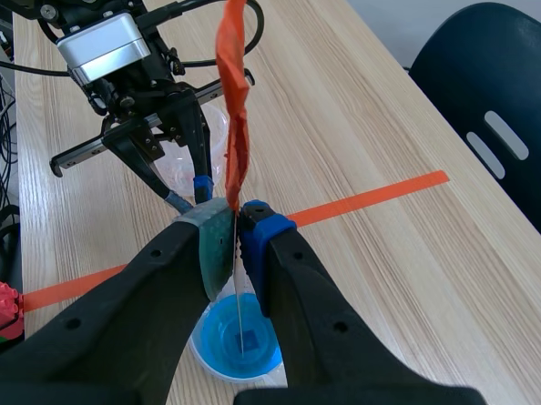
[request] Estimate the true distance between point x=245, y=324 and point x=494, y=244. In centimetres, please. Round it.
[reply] 32 cm
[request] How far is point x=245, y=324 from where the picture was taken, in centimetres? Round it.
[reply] 36 cm
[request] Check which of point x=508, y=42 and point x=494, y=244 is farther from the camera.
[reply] Point x=508, y=42
